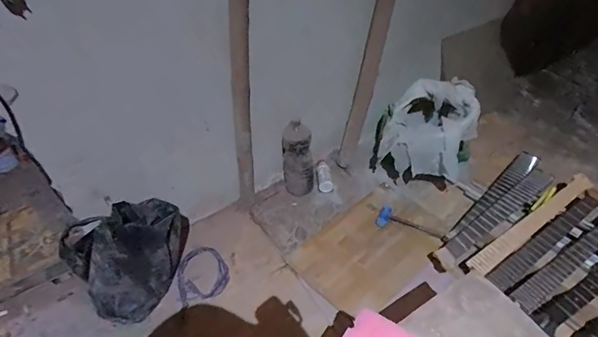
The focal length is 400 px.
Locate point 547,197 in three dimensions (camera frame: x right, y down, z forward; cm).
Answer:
(77.2, 8.9, 125.4)

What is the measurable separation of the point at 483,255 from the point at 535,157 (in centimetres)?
57.9

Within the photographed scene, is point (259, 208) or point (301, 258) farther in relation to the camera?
point (259, 208)

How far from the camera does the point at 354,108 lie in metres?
1.486

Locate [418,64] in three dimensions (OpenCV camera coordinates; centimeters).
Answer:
(46.1, -40.2, 156.2)

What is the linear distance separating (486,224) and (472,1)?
2.922 ft

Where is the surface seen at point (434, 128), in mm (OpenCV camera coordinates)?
(435, -129, 1293)

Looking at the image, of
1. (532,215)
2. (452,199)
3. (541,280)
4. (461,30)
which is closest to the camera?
(541,280)

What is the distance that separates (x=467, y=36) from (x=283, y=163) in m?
0.928

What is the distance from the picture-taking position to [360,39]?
1.346 metres

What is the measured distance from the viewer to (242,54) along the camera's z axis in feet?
3.699

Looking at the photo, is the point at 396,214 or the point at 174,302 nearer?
the point at 174,302

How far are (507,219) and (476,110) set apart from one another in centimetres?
34.3

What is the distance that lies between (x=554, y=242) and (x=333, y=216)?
0.648m

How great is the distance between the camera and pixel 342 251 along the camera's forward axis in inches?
48.89

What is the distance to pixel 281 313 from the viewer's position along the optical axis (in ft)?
3.739

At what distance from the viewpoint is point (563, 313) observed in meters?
1.014

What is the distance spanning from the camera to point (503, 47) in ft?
5.553

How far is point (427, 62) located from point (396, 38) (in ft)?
0.910

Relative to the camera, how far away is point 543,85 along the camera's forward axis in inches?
66.61

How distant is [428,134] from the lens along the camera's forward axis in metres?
1.283

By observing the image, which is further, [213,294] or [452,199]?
[452,199]

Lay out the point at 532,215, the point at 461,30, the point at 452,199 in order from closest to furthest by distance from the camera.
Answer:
1. the point at 532,215
2. the point at 452,199
3. the point at 461,30
